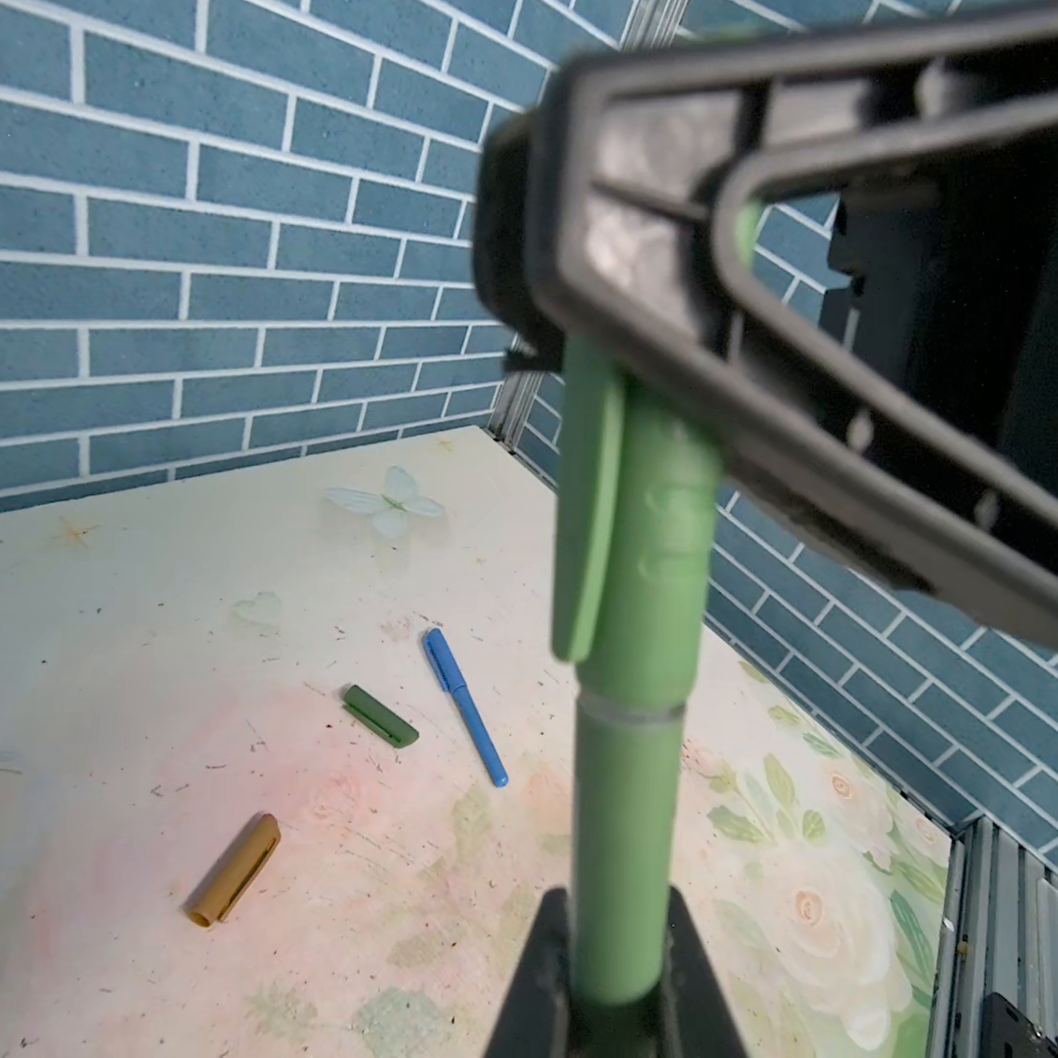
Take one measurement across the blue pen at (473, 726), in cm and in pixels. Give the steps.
Physical span ≈ 13.3 cm
Edge pixels: (429, 631), (501, 786)
Apparent span = √((501 - 429)² + (786 - 631)²) = 171 px
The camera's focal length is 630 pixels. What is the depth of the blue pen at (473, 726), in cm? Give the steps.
Depth = focal length × physical span / apparent span = 630 × 13.3 / 171 = 49.0 cm
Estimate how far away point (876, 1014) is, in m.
0.458
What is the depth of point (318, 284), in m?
0.529
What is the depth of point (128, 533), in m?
0.470
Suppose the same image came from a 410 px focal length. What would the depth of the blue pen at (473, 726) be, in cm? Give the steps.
Depth = focal length × physical span / apparent span = 410 × 13.3 / 171 = 31.9 cm
